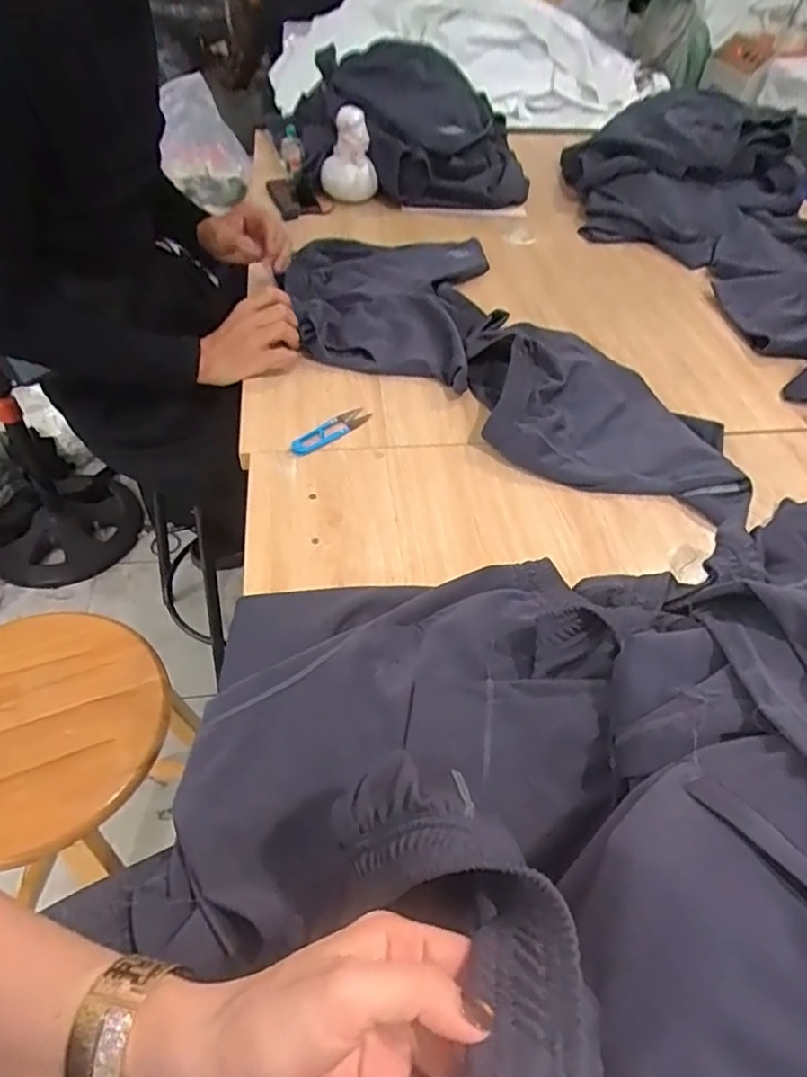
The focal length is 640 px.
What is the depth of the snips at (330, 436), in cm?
79.3
